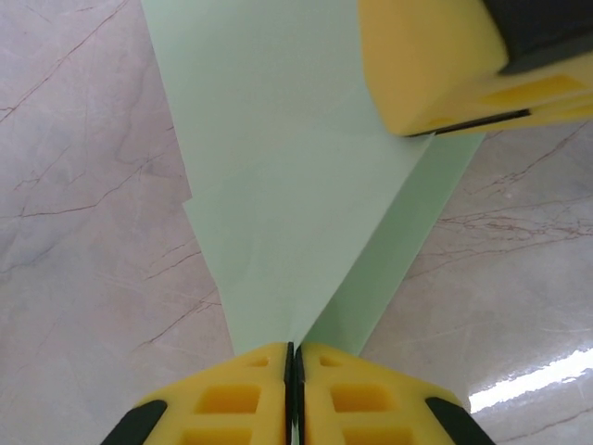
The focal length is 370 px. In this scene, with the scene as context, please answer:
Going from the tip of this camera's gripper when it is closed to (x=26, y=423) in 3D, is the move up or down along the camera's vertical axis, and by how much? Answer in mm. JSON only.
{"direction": "down", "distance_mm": 33}

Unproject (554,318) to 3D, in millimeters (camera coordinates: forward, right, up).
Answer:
(94, 69, -25)

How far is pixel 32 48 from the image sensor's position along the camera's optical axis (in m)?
0.132

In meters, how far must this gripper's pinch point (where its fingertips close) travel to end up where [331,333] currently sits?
0.017

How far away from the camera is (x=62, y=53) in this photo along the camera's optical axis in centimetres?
13.0

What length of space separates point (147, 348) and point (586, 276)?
0.419 ft

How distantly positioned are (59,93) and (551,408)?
0.181m

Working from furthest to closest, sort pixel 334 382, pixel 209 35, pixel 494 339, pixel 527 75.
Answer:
pixel 209 35 → pixel 494 339 → pixel 334 382 → pixel 527 75

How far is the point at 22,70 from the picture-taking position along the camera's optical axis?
0.133 metres

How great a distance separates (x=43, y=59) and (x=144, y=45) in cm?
4.1

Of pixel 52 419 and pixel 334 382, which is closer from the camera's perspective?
pixel 334 382

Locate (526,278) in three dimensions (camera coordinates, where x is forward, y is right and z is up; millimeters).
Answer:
(96, 63, -15)

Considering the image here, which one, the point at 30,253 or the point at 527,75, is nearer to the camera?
the point at 527,75

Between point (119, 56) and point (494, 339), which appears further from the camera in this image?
point (119, 56)

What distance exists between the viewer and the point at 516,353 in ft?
0.313

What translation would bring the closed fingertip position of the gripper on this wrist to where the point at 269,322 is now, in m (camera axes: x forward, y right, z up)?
(0.017, -0.007, 0.006)

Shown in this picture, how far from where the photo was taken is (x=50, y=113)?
0.129 m

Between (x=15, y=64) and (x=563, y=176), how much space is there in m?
0.185

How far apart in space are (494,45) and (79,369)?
14.2cm

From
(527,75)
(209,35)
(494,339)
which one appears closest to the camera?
(527,75)

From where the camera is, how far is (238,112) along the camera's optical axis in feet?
0.380

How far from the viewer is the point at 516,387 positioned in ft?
0.312

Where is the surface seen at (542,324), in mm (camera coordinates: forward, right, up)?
(95, 66, -26)

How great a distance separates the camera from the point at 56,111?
129mm

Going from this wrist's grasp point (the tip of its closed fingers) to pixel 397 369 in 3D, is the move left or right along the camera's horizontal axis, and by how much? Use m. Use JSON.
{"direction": "right", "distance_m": 0.029}

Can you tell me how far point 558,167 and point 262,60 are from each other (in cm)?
9.0

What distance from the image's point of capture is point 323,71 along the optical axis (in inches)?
4.40
